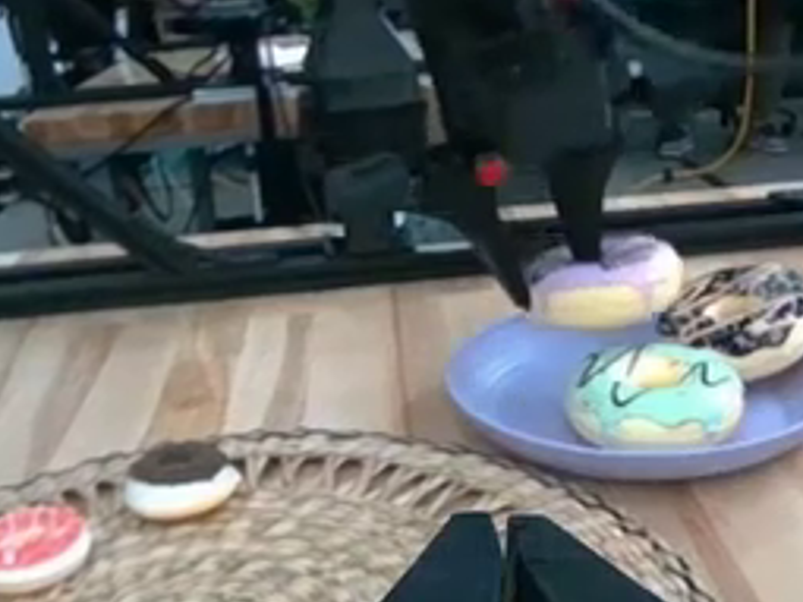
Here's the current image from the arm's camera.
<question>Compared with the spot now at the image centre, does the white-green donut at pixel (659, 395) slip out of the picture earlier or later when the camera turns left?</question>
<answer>Earlier.</answer>
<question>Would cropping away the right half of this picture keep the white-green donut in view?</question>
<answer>No.</answer>
